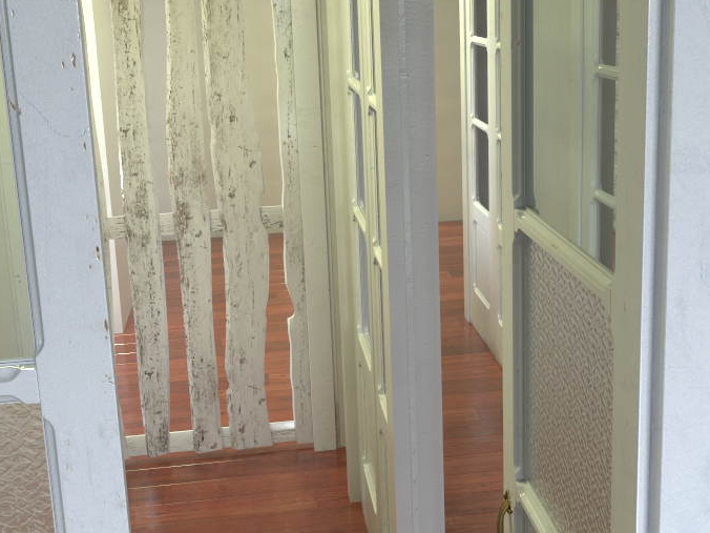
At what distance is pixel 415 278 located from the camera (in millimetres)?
2141

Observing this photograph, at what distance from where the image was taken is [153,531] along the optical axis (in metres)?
3.53

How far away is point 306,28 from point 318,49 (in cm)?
10

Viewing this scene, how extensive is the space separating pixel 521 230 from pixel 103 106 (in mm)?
4212

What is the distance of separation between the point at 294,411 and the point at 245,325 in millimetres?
442

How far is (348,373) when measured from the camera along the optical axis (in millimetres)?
3499

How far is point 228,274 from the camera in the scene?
383 cm

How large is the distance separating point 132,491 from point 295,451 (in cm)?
68

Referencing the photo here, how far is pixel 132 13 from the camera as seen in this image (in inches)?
137

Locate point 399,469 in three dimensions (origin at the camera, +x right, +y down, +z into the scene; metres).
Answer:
(0.11, 0.48, 2.28)

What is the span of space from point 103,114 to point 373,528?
292cm

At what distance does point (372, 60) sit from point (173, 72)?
1.29 metres

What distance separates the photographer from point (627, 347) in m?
0.97

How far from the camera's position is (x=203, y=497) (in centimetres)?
373

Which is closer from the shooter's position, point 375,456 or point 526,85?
point 526,85

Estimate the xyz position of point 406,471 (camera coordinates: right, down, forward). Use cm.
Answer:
(12, 49, 228)

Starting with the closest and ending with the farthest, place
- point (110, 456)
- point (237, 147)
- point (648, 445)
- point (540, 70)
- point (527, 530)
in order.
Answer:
point (110, 456) < point (648, 445) < point (540, 70) < point (527, 530) < point (237, 147)

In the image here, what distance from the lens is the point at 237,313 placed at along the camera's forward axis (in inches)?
153

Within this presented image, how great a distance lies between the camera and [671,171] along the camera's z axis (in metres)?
0.86

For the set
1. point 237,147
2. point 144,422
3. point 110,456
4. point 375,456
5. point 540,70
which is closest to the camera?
point 110,456

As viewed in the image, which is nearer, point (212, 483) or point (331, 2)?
point (331, 2)

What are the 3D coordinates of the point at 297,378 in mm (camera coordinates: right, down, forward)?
(-241, 469, 3992)

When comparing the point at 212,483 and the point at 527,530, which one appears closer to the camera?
the point at 527,530
